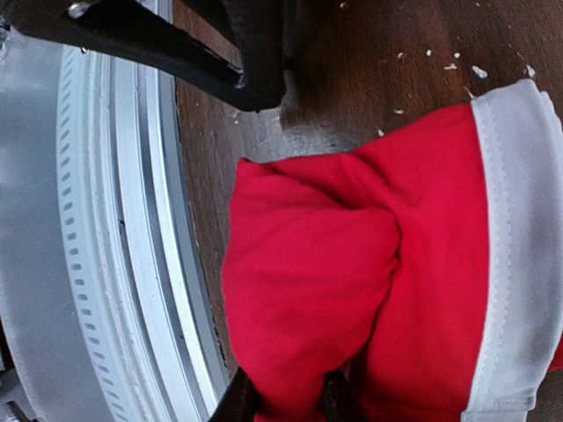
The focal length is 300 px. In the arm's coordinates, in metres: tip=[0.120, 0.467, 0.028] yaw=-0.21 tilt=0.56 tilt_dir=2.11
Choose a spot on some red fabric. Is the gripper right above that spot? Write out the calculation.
Red fabric: pixel (356, 261)
Spot straight below the gripper: (290, 369)
Gap right in the picture ≈ 0.023 m
Gap up in the picture ≈ 0.042 m
Picture right, in the arm's axes = (cos(yaw), sin(yaw)) = (cos(-0.21), sin(-0.21)) = (0.978, -0.208)
Picture up, in the arm's axes = (-sin(yaw), cos(yaw)) = (0.208, 0.978)
Move = gap right × picture right + gap up × picture up = 0.023 × (0.978, -0.208) + 0.042 × (0.208, 0.978) = (0.031, 0.036) m
Goal = tip + move = (0.120, 0.467) + (0.031, 0.036) = (0.151, 0.503) m
Distance to move = √(0.031² + 0.036²) = 0.048 m
Lined up (within 0.02 m)? 0.048 ≥ 0.02, so no
